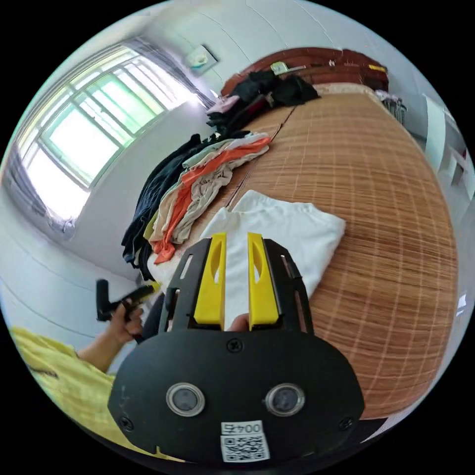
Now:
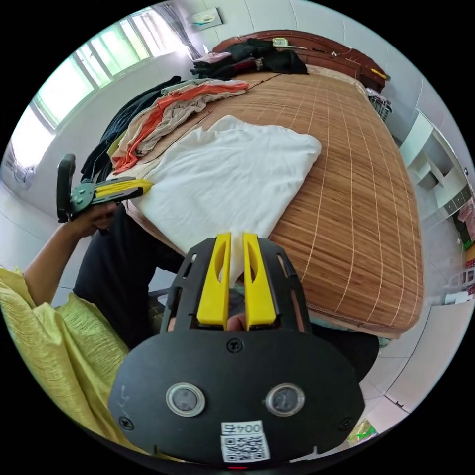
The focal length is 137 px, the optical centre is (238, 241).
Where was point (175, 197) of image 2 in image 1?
hidden
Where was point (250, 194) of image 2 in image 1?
hidden
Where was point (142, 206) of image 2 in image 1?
hidden
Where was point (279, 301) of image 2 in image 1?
on the gripper
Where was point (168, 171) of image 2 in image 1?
hidden
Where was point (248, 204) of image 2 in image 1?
hidden
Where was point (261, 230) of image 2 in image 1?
hidden
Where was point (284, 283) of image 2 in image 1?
on the gripper
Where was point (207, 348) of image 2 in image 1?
on the gripper
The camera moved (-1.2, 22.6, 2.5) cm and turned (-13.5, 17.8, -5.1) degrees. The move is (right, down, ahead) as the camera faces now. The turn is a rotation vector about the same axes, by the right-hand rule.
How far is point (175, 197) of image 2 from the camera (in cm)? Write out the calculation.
Same point in image 1: hidden, so can't triangulate
Depth: about 25.3 cm
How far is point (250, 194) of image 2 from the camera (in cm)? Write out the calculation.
Same point in image 1: hidden, so can't triangulate
Depth: about 25.1 cm
